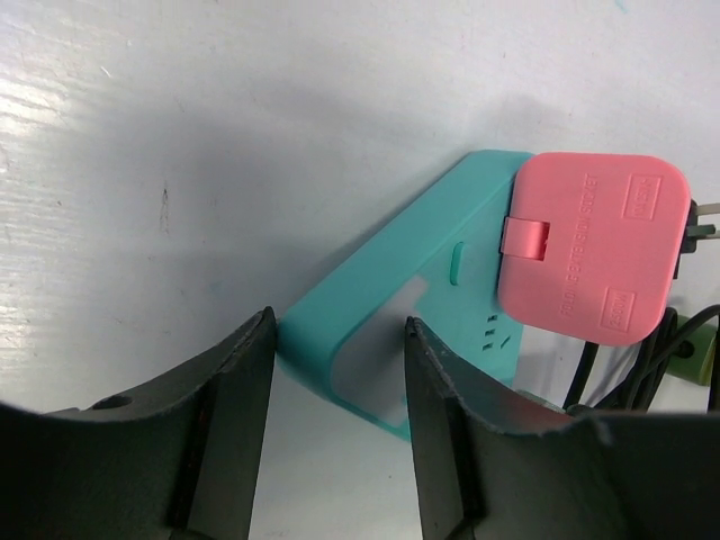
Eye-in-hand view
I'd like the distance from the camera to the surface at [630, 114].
0.250 m.
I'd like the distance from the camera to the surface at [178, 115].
0.142 m.
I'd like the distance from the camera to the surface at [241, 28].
0.145 m.
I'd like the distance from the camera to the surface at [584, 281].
0.158 m.
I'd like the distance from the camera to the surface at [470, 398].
0.080 m.
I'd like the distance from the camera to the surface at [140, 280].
0.148 m.
